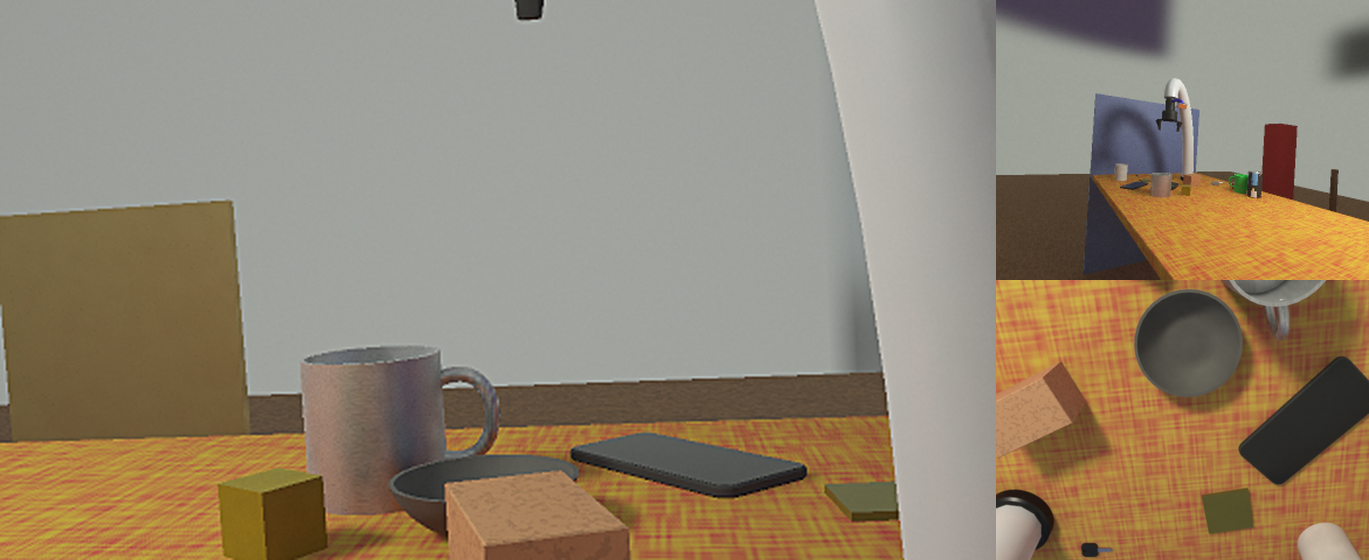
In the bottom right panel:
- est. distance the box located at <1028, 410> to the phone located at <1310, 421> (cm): 31
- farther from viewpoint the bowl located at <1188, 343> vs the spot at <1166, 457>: spot at <1166, 457>
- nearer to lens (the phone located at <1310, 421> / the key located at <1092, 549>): phone
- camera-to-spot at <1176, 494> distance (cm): 48
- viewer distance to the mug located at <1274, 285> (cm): 37
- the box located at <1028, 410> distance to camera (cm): 36
